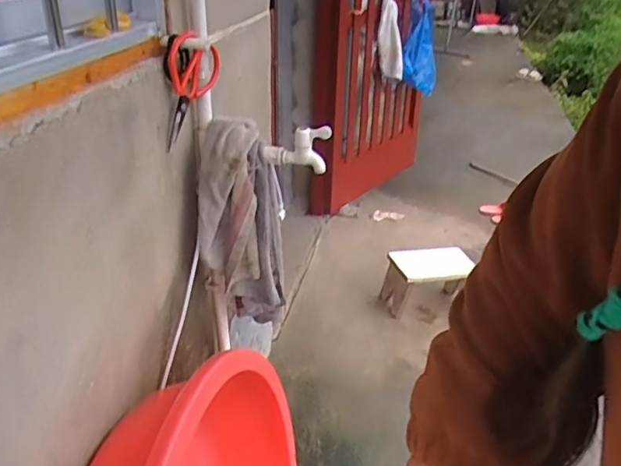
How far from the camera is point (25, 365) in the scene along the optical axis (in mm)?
616

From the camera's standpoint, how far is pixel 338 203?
9.522 ft

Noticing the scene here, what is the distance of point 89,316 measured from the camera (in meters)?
0.750

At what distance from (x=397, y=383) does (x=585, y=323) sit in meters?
1.553

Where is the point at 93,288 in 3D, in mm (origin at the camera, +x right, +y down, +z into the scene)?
(-296, 76, 763)

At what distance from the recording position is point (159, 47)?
91.7 cm

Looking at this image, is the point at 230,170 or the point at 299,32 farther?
the point at 299,32

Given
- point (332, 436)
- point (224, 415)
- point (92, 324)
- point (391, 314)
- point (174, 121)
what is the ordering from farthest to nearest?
point (391, 314) > point (332, 436) > point (224, 415) > point (174, 121) > point (92, 324)

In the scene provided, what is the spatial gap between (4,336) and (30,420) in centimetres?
12.9

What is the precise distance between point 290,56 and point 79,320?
6.160ft

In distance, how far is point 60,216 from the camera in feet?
2.274

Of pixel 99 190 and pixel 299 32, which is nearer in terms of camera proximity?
pixel 99 190

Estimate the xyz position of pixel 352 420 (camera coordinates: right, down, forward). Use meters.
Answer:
(0.118, 0.526, 1.573)

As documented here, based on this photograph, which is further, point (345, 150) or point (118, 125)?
point (345, 150)

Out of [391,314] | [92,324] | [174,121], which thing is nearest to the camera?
[92,324]

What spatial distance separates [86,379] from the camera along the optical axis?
0.750 m

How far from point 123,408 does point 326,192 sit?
6.831ft

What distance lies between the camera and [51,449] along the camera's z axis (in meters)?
0.691

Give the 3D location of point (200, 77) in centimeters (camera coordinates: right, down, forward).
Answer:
(-18.6, -26.3, 94.4)

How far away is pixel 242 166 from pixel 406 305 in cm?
126.4

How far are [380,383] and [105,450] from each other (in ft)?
3.558

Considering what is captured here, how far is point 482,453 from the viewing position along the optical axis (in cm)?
36.2

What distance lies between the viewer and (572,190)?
303 mm
